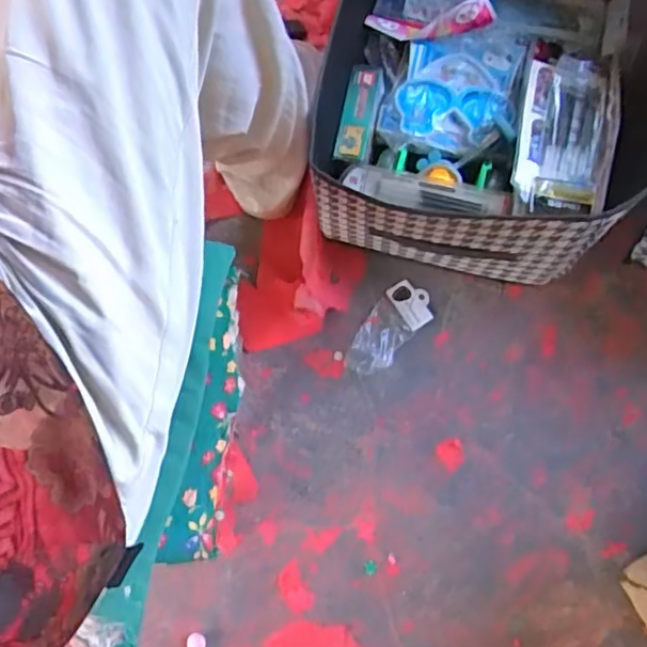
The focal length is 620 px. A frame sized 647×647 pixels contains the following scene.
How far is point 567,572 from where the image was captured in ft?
2.243

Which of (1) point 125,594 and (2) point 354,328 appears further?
(2) point 354,328

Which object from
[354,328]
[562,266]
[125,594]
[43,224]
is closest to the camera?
[43,224]

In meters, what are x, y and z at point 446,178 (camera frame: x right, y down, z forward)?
(0.138, -0.162, 0.699)

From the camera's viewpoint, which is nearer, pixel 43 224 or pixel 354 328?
pixel 43 224

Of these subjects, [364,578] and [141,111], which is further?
[364,578]

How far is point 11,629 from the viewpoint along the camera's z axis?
0.264m

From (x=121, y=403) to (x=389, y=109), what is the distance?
1.727ft

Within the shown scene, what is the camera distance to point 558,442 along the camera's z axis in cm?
72.4

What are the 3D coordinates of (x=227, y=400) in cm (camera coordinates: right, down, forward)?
(-7.3, 5.9, 47.8)

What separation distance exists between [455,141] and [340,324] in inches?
10.09

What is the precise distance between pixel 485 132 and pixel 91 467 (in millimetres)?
596

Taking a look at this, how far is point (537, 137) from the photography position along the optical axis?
69.7cm

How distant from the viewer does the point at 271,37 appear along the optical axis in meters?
0.459

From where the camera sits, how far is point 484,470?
2.335 feet

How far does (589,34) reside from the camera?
0.747 m

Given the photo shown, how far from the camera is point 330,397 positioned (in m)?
0.741

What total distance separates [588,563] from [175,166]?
0.609m

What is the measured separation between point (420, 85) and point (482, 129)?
0.093 m

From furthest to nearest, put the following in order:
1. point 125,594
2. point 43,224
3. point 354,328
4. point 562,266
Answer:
point 354,328 > point 562,266 > point 125,594 > point 43,224

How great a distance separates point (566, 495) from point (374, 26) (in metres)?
0.610

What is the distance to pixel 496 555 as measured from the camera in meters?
0.692

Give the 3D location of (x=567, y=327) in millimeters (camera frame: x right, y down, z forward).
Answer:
(287, 4, 734)
